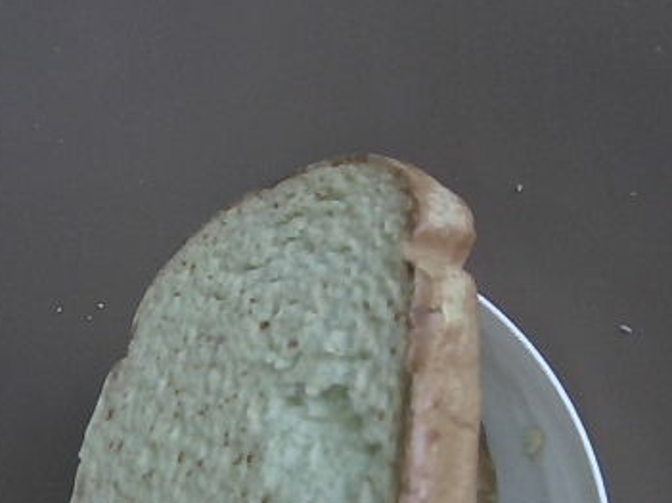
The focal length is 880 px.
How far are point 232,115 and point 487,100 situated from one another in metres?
0.113

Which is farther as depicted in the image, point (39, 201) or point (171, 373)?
point (39, 201)

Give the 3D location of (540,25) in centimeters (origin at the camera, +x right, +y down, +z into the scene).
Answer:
(6.9, -7.6, 30.2)

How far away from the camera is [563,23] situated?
29.7 centimetres

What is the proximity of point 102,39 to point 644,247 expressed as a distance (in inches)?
10.62

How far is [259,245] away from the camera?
18.5 centimetres

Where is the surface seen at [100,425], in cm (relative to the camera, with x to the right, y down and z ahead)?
(-5.1, 3.8, 19.1)

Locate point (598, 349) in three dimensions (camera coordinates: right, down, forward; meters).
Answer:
(0.081, 0.030, 0.276)

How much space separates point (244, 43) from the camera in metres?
0.371

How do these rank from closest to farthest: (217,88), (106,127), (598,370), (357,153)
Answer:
(598,370) → (357,153) → (217,88) → (106,127)

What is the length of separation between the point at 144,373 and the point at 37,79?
29.6 cm

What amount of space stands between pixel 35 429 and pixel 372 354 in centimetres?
29.3

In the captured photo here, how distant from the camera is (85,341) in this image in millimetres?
396

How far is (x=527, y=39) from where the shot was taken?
304 mm

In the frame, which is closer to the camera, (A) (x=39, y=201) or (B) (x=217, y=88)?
(B) (x=217, y=88)

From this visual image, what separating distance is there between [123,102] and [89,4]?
60 mm

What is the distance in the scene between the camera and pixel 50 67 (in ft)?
1.429

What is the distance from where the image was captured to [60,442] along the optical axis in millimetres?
395

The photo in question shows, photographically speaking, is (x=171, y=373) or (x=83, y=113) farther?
(x=83, y=113)

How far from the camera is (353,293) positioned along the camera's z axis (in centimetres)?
16.7

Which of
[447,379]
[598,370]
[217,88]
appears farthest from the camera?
[217,88]

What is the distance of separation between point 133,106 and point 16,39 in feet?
0.326

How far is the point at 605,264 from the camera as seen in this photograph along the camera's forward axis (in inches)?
10.97
